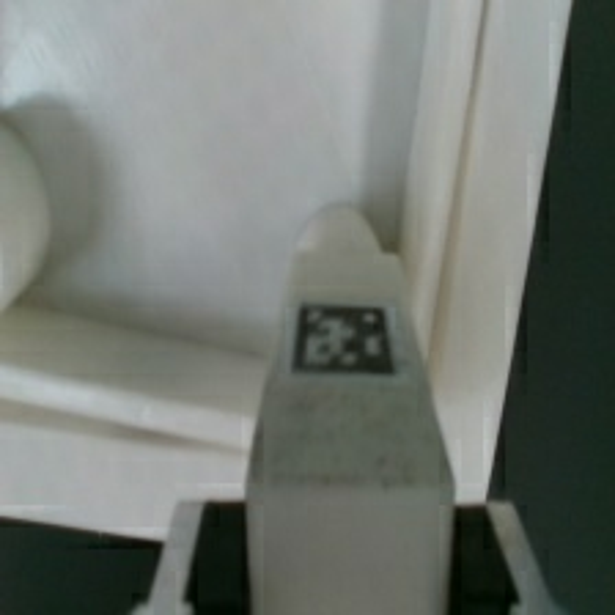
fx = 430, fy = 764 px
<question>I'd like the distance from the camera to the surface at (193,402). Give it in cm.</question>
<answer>12.8 cm</answer>
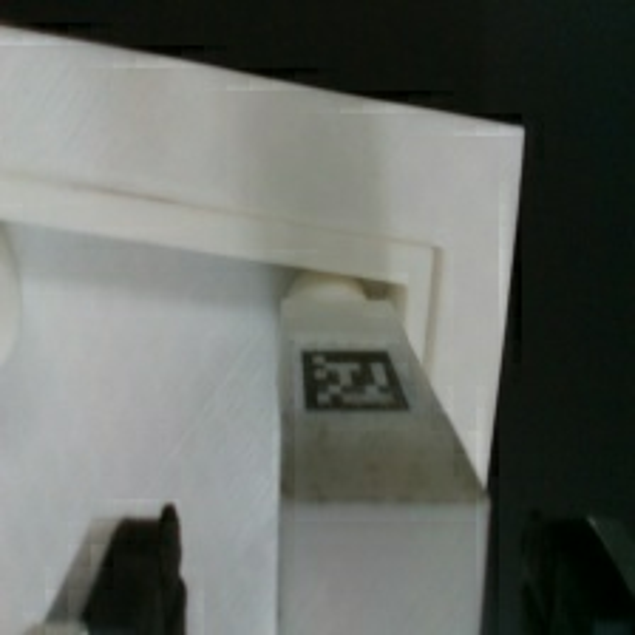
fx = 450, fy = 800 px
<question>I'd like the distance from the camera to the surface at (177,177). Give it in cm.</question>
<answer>11.5 cm</answer>
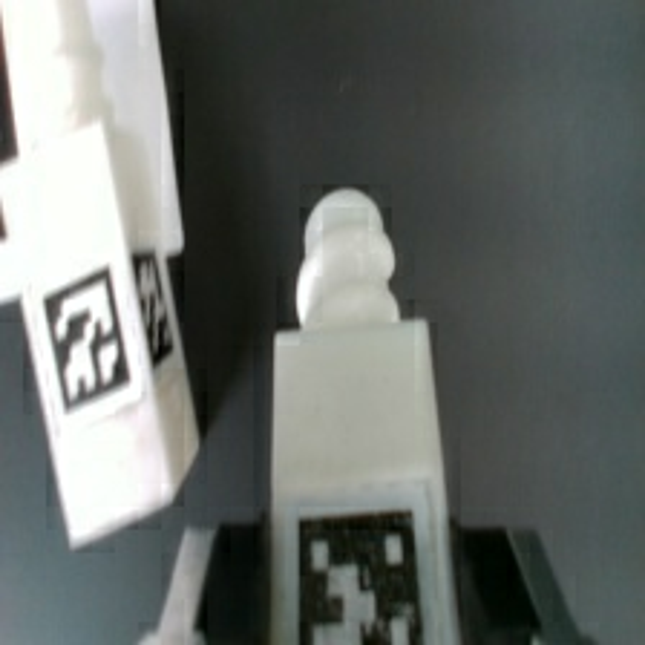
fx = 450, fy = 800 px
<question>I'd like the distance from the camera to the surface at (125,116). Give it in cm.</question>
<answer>14.8 cm</answer>
